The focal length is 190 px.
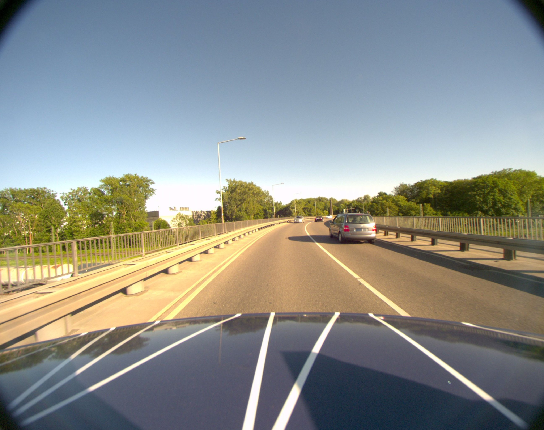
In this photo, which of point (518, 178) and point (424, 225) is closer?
point (424, 225)

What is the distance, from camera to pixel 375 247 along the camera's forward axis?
9.24m

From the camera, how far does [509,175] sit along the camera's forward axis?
246 ft

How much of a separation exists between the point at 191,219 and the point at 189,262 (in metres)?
81.2

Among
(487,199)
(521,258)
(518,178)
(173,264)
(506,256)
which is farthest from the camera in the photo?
(518,178)

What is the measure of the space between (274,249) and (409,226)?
36.3 ft

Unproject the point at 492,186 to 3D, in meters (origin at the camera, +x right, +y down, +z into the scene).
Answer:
(83.72, -11.45, 72.87)

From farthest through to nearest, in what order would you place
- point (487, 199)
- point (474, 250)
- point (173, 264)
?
point (487, 199) → point (474, 250) → point (173, 264)

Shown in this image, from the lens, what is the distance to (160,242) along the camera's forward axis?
8726mm

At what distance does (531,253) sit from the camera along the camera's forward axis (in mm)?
4660

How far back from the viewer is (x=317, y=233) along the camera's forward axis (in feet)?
55.0

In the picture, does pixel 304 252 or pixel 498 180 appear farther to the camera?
pixel 498 180

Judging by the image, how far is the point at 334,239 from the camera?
11.6 metres

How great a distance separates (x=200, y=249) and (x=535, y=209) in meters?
126

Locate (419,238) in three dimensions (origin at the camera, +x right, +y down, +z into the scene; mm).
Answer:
(6512, 941, 8497)

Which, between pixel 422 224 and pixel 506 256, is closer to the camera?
pixel 506 256

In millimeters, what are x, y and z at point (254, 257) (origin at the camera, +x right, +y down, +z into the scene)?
(-785, 1650, 7925)

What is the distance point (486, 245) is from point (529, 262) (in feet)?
3.20

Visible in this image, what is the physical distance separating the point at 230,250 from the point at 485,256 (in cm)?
951

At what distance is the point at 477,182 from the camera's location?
245 feet

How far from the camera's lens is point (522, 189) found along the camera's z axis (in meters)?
78.5

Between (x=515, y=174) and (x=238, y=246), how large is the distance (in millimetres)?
120422

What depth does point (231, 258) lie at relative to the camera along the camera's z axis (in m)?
7.57
